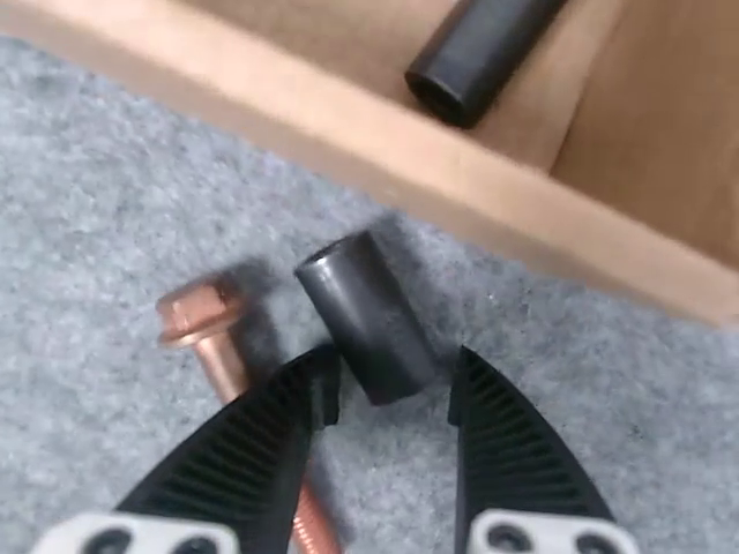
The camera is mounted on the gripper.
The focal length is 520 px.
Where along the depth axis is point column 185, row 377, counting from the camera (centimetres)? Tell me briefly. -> 11.8 cm, roughly.
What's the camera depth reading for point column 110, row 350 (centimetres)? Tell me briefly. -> Looks like 11.5 cm.
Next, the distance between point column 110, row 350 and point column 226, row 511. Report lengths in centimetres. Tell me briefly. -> Best guess: 5.4 cm.
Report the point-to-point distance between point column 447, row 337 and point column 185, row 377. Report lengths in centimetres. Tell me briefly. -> About 6.1 cm, straight-line.
